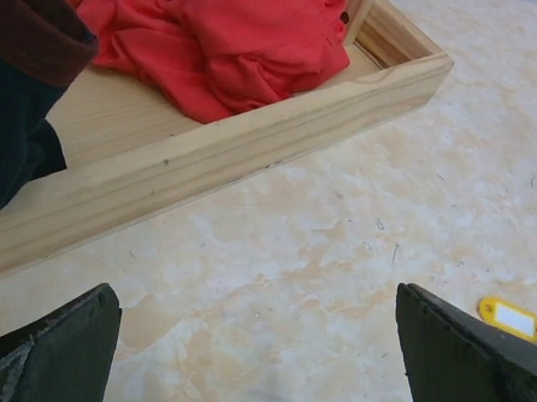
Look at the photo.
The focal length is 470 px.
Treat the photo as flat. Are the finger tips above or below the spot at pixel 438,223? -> Below.
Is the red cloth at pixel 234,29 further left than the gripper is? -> Yes.
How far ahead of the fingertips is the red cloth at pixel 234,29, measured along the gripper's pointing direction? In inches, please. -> 8.9in.
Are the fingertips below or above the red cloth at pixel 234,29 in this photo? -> Below.
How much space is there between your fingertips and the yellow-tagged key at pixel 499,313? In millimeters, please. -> 253mm.
